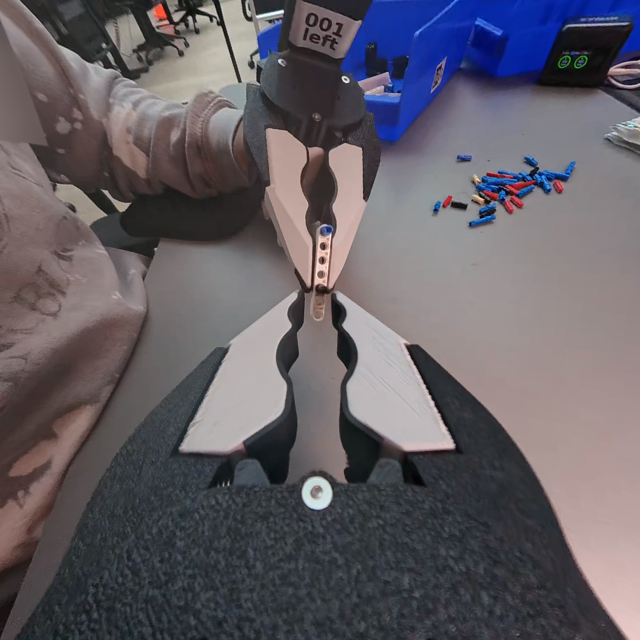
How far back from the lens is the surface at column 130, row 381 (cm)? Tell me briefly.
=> Approximately 21.7cm.
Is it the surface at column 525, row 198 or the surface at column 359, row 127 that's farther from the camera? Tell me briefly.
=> Looks like the surface at column 525, row 198.
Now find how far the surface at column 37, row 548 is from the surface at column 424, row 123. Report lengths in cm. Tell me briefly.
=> About 56.3cm apart.
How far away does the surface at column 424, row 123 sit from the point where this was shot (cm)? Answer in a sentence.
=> Its depth is about 37.6cm.
